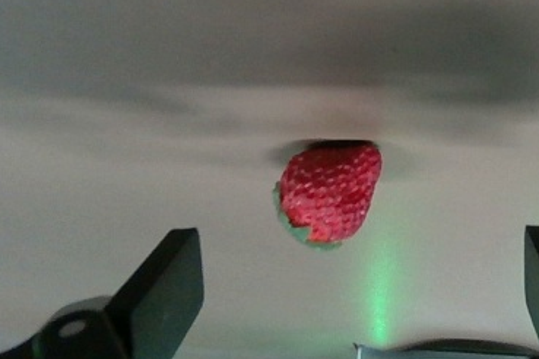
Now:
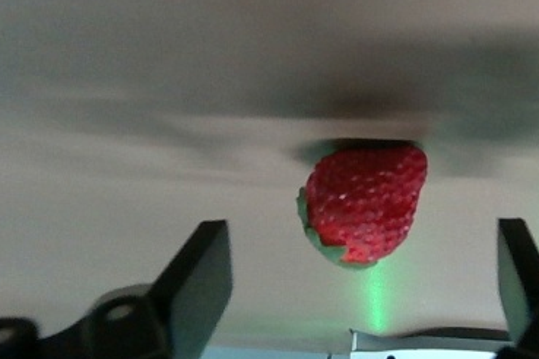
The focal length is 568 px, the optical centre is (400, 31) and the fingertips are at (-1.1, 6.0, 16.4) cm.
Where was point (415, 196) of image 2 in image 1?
[370, 186]
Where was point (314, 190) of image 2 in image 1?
[286, 181]
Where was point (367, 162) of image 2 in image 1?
[329, 158]
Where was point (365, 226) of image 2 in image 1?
[325, 210]
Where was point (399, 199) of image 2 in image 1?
[355, 187]
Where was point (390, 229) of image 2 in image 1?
[347, 213]
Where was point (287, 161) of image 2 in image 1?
[264, 161]
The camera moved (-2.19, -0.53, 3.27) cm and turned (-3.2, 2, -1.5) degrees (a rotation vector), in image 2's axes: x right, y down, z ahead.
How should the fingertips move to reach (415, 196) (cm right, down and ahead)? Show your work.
Same point in image 1: (370, 186)
Lens distortion: small
Without the rotation = (370, 186) rotated by (3.2, -2, 1.5) degrees = (347, 152)
Shift in x = 347 - 415 = -68 px
Pixels from centre = 347 - 400 = -53 px
Depth = (focal length × move right - pixels from centre × move ahead) / shift = (568 × (-2.19) - (-53) × 3.27) / (-68) = (-1243.92 - (-173.31)) / (-68) = -1070.61 / (-68) = 15.7 cm
Right of the camera = (x - centre x) × depth / focal length = (415 - 400) × 15.7 / 568 = 0.4 cm
Down from the camera = (y - centre y) × depth / focal length = (196 - 31) × 15.7 / 568 = 4.6 cm
Offset = (right, down, depth) - fingertips = (0.4, 4.6, 15.7) - (-1.1, 6.0, 16.4) = (1.5, -1.4, -0.7) cm
Between the fingers? maybe
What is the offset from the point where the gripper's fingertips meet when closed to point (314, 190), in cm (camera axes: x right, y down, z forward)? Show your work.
Same point in image 1: (286, 181)
Lens distortion: small
Without the rotation = (286, 181) rotated by (3.2, -2, 1.5) degrees = (263, 145)
Shift in x = 263 - 314 = -51 px
Pixels from centre = 263 - 400 = -137 px
Depth = (focal length × move right - pixels from centre × move ahead) / shift = (568 × (-2.19) - (-137) × 3.27) / (-51) = (-1243.92 - (-447.99)) / (-51) = -795.93 / (-51) = 15.6 cm
Right of the camera = (x - centre x) × depth / focal length = (314 - 400) × 15.6 / 568 = -2.4 cm
Down from the camera = (y - centre y) × depth / focal length = (190 - 31) × 15.6 / 568 = 4.4 cm
Offset = (right, down, depth) - fingertips = (-2.4, 4.4, 15.6) - (-1.1, 6.0, 16.4) = (-1.3, -1.6, -0.8) cm
Between the fingers? maybe
